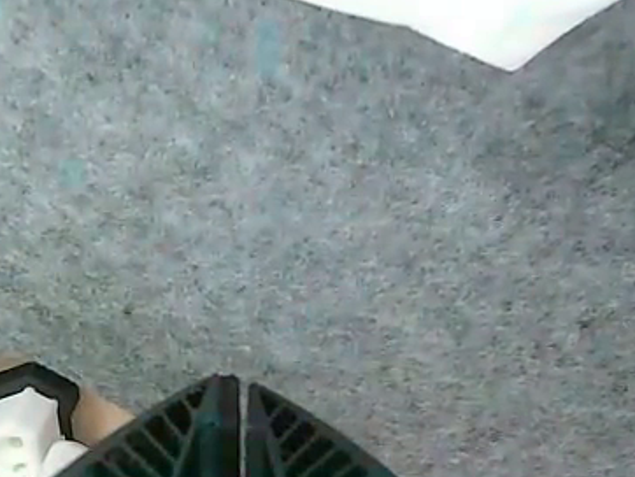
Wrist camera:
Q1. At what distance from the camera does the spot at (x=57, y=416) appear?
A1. The camera is 23.2 cm from the spot at (x=57, y=416).

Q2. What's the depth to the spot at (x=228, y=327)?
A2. Approximately 21.1 cm.

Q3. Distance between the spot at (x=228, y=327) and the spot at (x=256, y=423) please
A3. I'd say 9.2 cm.

